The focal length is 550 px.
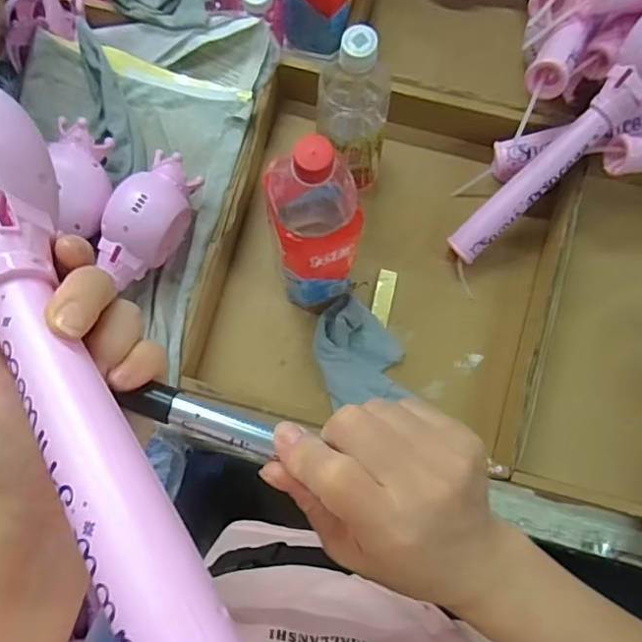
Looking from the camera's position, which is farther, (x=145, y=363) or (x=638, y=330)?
(x=638, y=330)

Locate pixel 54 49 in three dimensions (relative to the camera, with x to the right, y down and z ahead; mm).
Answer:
(-273, -270, 597)

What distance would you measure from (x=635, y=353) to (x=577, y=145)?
0.227 metres

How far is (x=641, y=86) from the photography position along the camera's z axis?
21.25 inches

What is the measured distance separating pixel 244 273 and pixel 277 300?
0.160ft

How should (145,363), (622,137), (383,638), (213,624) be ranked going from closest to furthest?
(213,624)
(145,363)
(383,638)
(622,137)

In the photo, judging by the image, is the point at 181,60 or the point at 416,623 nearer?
the point at 416,623

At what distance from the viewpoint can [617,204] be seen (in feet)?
2.150

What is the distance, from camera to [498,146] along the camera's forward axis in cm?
62.2

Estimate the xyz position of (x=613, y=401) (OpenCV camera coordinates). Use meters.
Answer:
(0.313, 0.090, 0.604)

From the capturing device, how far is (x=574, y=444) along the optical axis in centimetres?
60.4

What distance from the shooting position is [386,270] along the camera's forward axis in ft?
2.059

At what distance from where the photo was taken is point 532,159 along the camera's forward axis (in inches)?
23.61

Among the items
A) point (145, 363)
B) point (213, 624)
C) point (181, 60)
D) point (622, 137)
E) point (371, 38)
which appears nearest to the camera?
point (213, 624)

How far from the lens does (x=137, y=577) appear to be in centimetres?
15.9

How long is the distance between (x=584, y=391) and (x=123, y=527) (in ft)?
1.876

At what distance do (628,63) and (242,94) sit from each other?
36.7cm

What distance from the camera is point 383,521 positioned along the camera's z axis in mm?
208

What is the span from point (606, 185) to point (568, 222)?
10.4cm

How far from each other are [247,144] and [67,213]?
20.1cm

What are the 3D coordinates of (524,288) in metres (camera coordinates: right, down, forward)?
(0.222, -0.031, 0.632)

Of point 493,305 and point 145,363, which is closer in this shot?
point 145,363

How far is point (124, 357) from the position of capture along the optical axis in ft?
0.757
